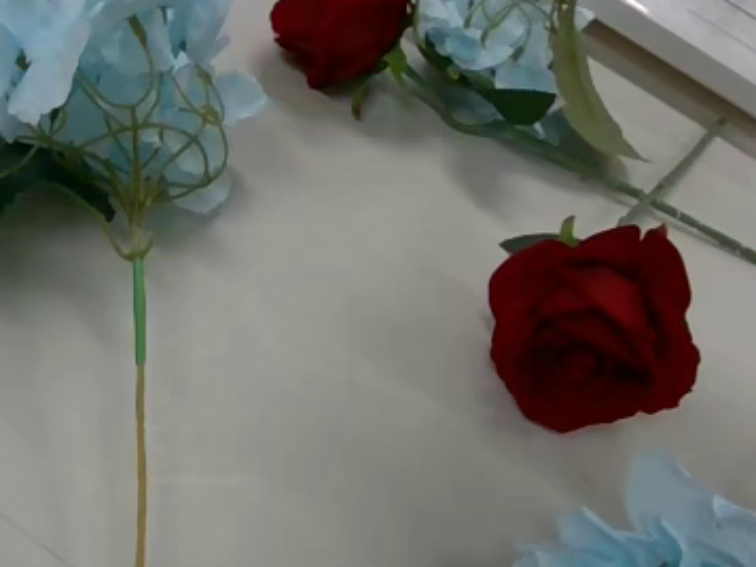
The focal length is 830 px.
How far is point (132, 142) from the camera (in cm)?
31.2
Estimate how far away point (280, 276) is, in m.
0.371
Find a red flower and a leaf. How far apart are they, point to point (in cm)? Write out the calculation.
Red flower: at (606, 326), depth: about 33.9 cm
Leaf: at (570, 64), depth: about 44.5 cm
Difference in the image plane: about 13.4 cm
Depth difference = 44.5 - 33.9 = 10.6 cm
Total distance = sqrt(difference in the image plane^2 + depth difference^2) = sqrt(13.4^2 + 10.6^2) = 17.1 cm
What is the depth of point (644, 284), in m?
0.355
